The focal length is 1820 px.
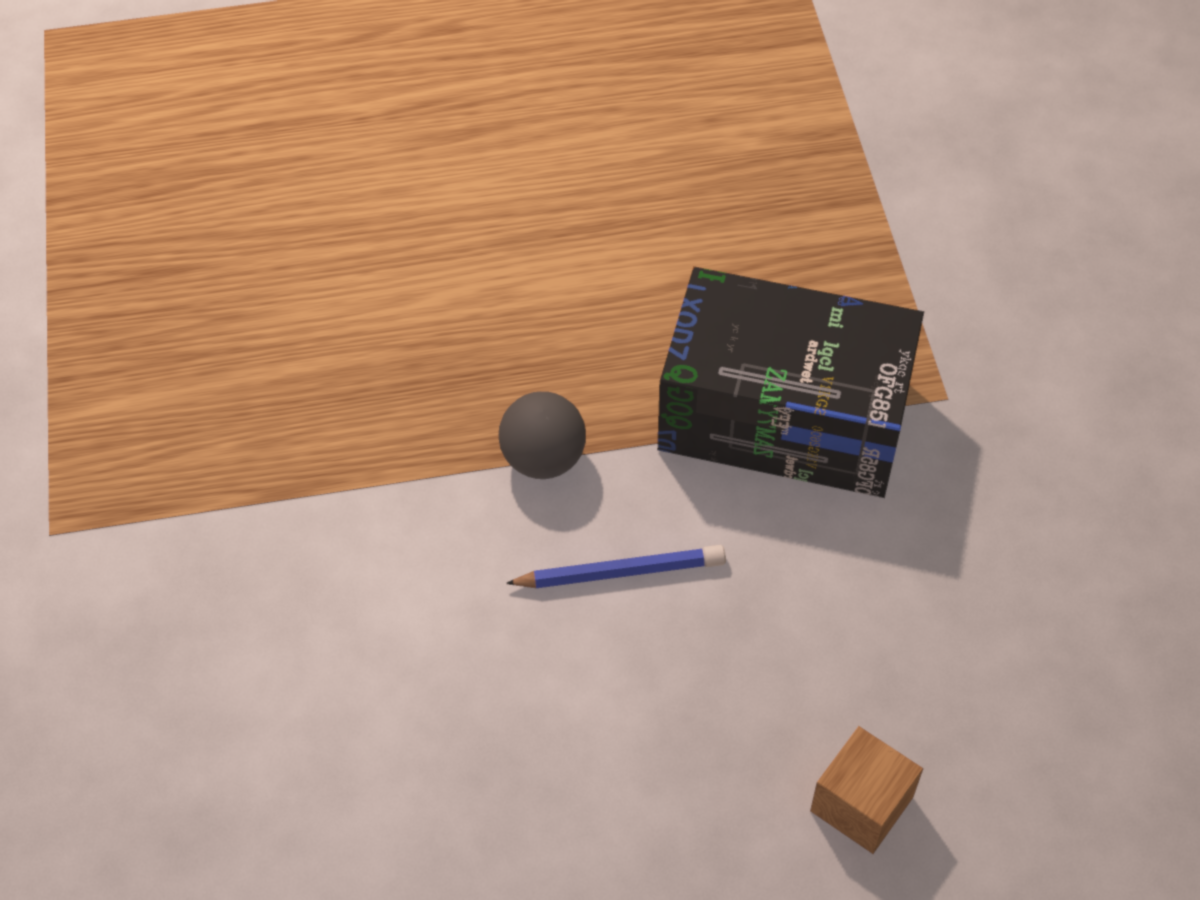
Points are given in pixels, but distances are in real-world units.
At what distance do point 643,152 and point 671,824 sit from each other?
0.40m

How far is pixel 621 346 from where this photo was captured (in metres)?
0.94

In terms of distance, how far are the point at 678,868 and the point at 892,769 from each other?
0.10m

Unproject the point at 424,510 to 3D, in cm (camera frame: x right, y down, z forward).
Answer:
(-8.6, 3.0, 88.8)

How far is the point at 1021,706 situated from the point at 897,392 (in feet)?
0.51

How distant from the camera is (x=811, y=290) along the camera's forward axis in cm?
88.2

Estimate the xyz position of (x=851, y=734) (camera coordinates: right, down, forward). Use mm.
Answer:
(114, 128, 821)

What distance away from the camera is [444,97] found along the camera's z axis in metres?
1.04

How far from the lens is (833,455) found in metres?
0.87

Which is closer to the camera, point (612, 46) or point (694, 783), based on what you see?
point (694, 783)

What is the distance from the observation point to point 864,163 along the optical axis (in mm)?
1008

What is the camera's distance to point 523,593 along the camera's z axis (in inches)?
33.94

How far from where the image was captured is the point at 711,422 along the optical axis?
87.2cm

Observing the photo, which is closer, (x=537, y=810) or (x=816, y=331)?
(x=537, y=810)

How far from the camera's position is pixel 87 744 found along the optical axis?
2.696 ft

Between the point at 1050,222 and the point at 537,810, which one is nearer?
the point at 537,810

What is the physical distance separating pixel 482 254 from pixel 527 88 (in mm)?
124
